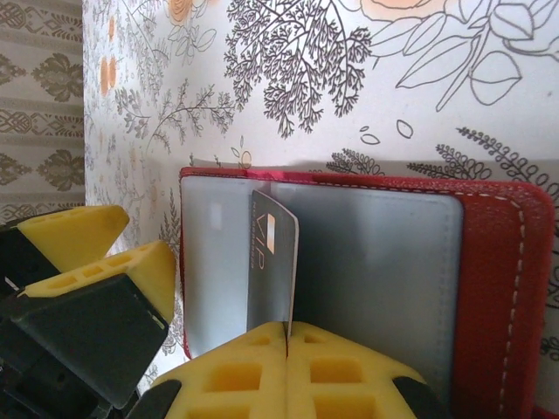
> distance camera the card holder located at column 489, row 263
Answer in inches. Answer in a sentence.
Relative to the camera, the card holder located at column 489, row 263 sits at a depth of 2.4 in.
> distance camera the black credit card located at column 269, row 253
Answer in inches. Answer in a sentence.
Relative to the camera, the black credit card located at column 269, row 253 sits at a depth of 4.1 in.
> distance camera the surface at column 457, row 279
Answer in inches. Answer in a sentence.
Relative to the camera, the surface at column 457, row 279 sits at a depth of 2.6 in.
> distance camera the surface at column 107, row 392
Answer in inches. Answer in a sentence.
Relative to the camera, the surface at column 107, row 392 sits at a depth of 5.4 in.
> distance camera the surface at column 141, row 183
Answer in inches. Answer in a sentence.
Relative to the camera, the surface at column 141, row 183 sits at a depth of 10.3 in.
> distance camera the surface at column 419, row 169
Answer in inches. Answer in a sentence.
Relative to the camera, the surface at column 419, row 169 sits at a depth of 3.1 in.
